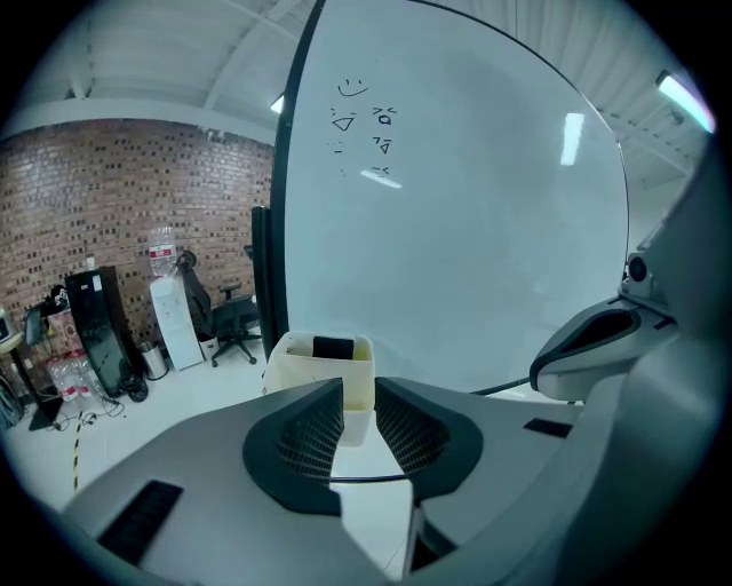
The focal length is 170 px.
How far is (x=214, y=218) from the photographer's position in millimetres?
1481

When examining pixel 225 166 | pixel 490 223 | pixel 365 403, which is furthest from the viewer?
pixel 225 166

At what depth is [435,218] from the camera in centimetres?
20.1

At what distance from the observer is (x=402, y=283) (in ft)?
0.725

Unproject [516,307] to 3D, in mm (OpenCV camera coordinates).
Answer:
(267, 33, 240)

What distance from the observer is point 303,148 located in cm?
17.3

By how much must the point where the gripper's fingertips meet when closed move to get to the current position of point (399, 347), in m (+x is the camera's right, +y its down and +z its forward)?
(0.048, 0.035, 0.136)

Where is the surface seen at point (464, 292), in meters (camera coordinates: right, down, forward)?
(0.149, 0.006, 0.228)

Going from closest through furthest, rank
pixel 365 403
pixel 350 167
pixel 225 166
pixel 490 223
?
1. pixel 365 403
2. pixel 350 167
3. pixel 490 223
4. pixel 225 166

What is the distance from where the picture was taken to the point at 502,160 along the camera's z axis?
0.179 meters

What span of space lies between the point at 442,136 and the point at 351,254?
203 mm

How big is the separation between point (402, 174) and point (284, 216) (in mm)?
154

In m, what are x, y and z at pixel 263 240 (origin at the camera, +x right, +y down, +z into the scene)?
(-0.121, -0.059, 0.191)

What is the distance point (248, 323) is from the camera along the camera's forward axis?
1511 millimetres

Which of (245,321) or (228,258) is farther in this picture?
(228,258)

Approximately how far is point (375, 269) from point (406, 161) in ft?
0.467

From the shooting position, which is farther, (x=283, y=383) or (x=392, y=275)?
(x=392, y=275)

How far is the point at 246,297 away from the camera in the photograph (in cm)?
162.7

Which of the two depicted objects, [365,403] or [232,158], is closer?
[365,403]

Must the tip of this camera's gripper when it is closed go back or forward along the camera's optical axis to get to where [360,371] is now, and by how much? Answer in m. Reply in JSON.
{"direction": "forward", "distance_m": 0.073}

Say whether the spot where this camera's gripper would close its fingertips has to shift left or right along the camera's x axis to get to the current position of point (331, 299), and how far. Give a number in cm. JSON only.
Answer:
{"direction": "left", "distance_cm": 4.9}

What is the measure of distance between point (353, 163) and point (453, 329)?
0.268 metres

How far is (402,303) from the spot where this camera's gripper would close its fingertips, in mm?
131

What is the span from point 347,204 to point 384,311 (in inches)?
5.75

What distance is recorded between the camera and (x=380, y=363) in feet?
0.824

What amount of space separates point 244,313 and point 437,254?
1.751 meters

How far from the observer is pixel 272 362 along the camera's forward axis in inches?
6.90
